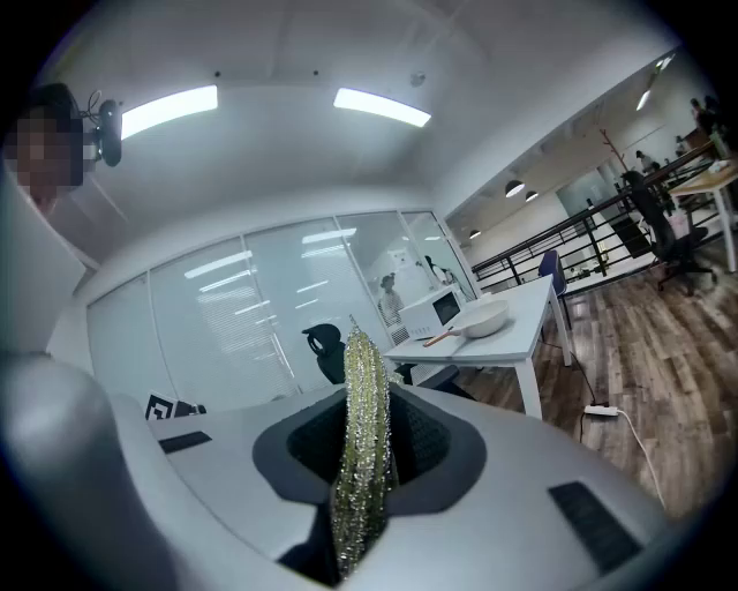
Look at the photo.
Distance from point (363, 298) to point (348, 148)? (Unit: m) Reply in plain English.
A straight line from point (348, 148) to point (363, 298) would be 1.95 m long.
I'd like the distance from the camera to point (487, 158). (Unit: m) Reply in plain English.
From the lens, point (487, 158) is about 2.04 m away.
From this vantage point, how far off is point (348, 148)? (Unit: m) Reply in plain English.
Judging by eye, point (348, 148) is 1.86 m from the camera.
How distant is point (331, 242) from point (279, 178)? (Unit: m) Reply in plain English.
Between point (279, 178) and point (331, 242), the distance is 1.08 m.
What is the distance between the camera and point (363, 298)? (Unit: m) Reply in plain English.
Point (363, 298) lies at roughly 1.94 m from the camera.
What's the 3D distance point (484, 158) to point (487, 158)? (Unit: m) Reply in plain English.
Between point (484, 158) and point (487, 158), the distance is 0.04 m.
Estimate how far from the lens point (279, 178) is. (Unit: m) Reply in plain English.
Judging by eye, point (279, 178) is 1.76 m from the camera.
